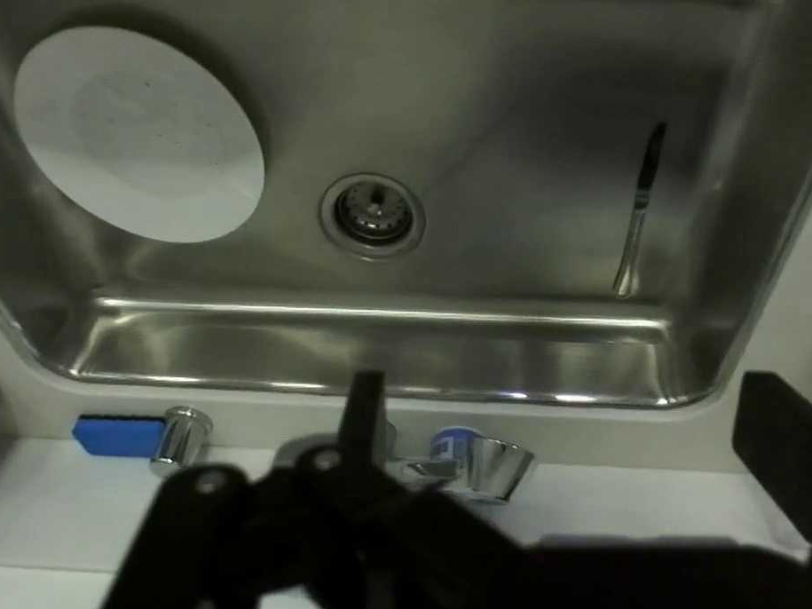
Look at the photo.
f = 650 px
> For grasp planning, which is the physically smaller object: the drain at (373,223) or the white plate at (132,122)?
The drain.
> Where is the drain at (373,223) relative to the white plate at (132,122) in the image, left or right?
Right.
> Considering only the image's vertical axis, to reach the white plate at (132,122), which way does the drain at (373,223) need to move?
Up.
